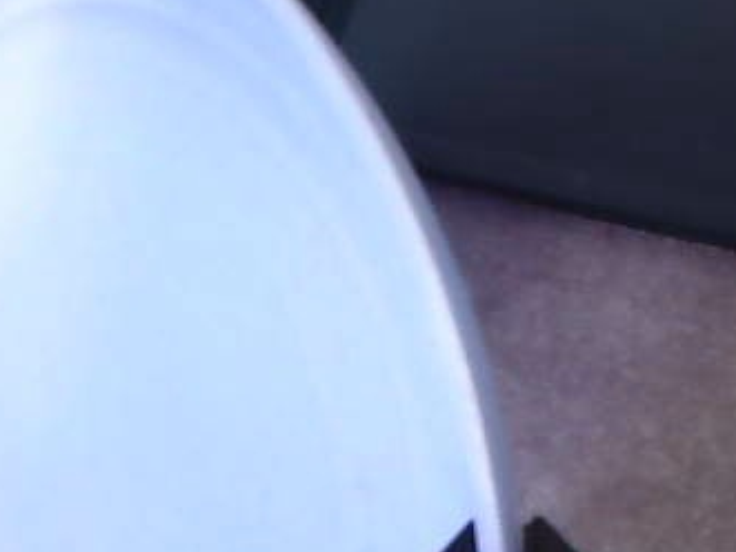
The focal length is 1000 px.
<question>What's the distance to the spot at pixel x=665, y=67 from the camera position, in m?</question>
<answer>approximately 0.297 m</answer>
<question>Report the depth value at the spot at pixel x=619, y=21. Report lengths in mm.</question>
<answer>approximately 310 mm</answer>
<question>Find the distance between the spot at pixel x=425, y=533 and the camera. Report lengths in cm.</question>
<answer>approximately 13.1 cm</answer>
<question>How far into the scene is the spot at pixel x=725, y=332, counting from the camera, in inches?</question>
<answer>approximately 10.5 in</answer>
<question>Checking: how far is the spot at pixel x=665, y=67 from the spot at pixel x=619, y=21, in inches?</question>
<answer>approximately 0.9 in</answer>
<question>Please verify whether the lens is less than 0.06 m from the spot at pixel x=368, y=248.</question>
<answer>nope</answer>
